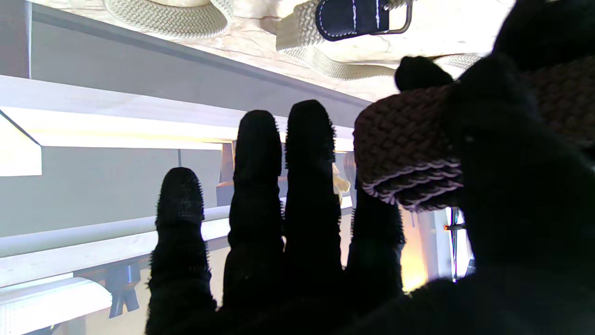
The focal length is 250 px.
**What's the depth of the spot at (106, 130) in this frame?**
~29.7 centimeters

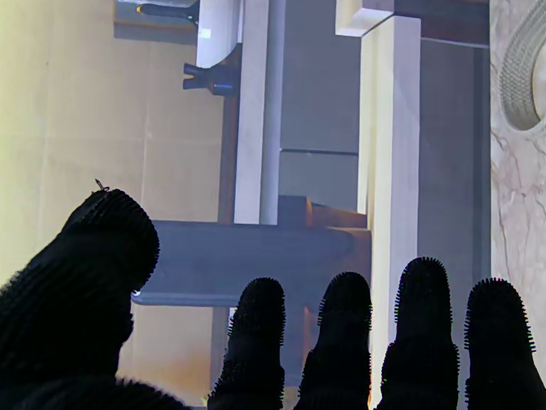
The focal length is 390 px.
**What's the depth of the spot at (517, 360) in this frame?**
~9.1 centimeters

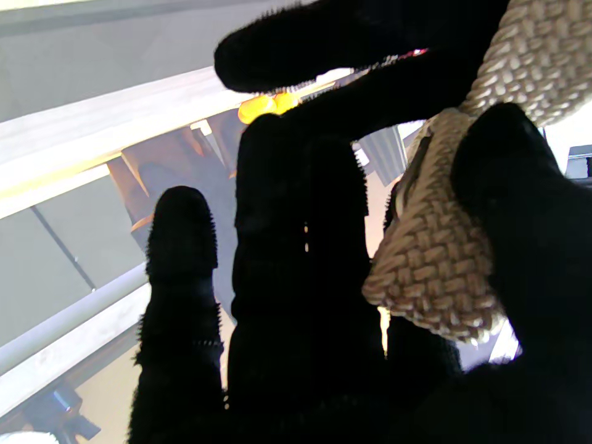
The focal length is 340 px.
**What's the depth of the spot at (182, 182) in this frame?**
~36.8 centimeters

